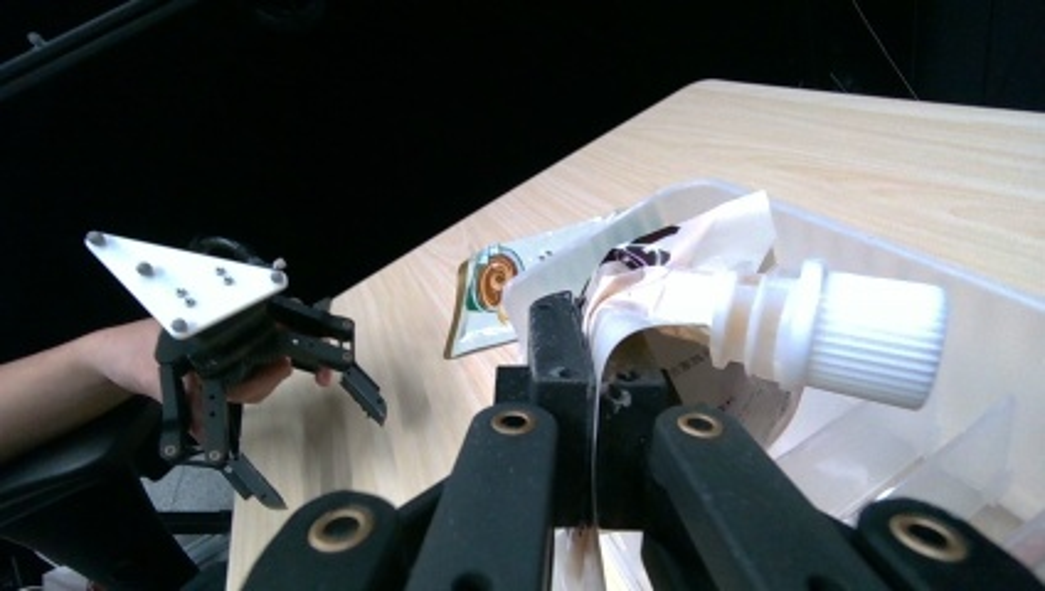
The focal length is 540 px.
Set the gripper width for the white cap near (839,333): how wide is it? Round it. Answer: 2 cm
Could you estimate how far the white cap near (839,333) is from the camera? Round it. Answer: 8 cm
